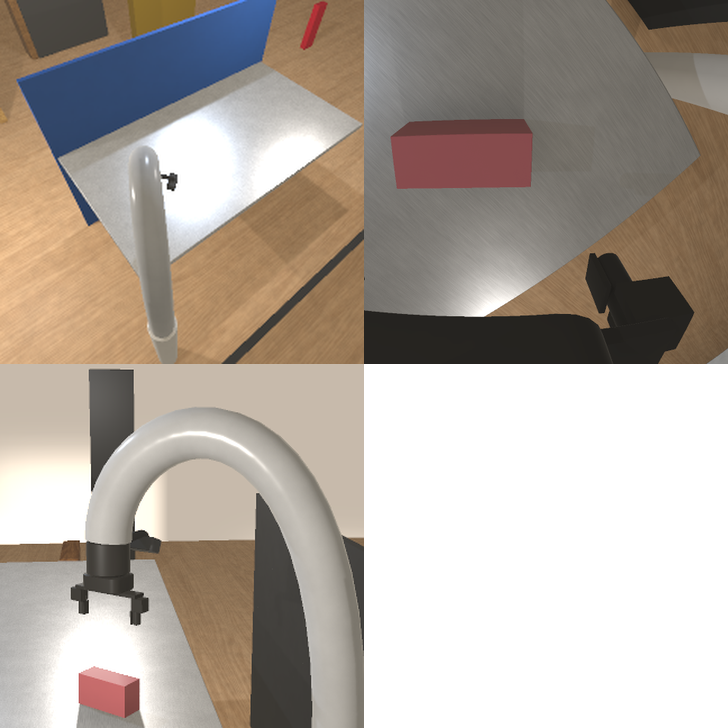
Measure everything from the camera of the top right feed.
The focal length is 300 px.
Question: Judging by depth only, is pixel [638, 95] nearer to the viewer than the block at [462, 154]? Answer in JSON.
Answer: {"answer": false}

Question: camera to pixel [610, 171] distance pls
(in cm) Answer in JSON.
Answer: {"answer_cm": 28.7}

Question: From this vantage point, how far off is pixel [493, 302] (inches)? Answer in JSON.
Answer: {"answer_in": 12.9}

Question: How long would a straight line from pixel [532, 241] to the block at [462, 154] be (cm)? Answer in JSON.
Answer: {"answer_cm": 13.6}

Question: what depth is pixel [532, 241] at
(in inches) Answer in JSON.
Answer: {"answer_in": 11.9}

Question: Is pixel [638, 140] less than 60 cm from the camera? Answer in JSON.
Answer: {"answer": true}

